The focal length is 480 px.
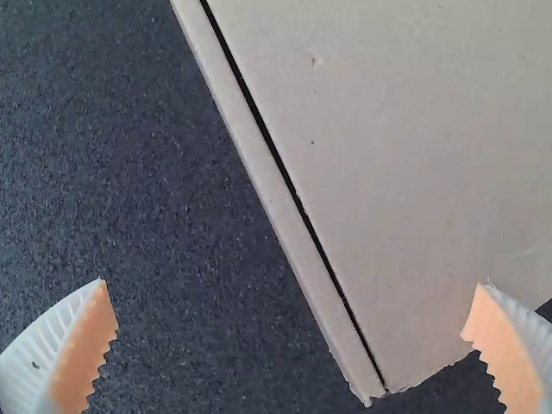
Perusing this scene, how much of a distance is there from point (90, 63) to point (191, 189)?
78mm

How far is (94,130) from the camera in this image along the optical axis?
0.615 ft

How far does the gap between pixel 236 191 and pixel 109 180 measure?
5.5 cm

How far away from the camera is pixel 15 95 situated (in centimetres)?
18.3

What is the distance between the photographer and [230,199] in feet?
0.632

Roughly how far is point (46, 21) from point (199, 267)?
145 mm

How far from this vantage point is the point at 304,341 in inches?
7.68

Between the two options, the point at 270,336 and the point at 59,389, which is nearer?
the point at 59,389

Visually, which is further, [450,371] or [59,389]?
[450,371]

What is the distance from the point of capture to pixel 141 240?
18.9 centimetres

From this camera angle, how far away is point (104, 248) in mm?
188

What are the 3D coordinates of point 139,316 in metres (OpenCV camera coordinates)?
(-0.067, 0.043, 0.189)

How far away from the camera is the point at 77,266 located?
0.186 metres

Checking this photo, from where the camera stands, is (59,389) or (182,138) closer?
(59,389)

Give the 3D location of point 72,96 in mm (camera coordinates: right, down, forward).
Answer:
(-102, -54, 186)

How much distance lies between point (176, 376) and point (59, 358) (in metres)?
0.107

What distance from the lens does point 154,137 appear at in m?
0.190

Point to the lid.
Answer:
(388, 172)
